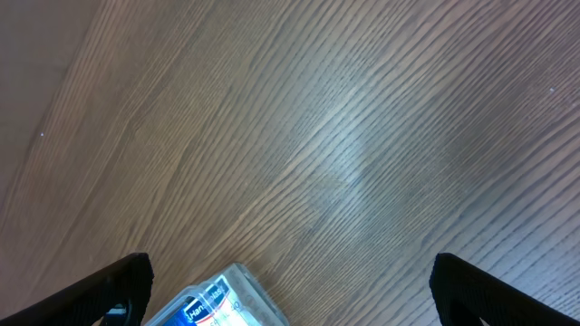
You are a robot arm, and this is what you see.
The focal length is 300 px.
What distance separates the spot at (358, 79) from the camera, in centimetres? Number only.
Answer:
31.9
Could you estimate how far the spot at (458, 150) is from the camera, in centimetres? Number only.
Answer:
29.3
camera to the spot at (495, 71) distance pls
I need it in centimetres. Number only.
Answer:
27.6
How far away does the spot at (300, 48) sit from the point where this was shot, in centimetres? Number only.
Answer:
33.7
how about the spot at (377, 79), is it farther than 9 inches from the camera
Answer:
Yes
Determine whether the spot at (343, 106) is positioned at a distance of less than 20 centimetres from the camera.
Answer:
No
